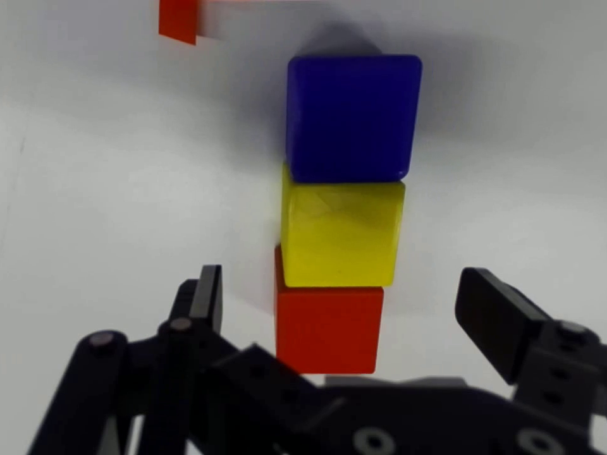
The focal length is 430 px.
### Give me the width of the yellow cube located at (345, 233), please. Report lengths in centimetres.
5.2 cm

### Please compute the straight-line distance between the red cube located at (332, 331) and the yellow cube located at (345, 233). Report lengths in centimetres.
5.2 cm

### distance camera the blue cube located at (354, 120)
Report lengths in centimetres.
17.1 cm

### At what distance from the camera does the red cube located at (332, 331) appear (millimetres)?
209 mm

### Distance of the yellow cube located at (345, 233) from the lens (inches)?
7.5 in

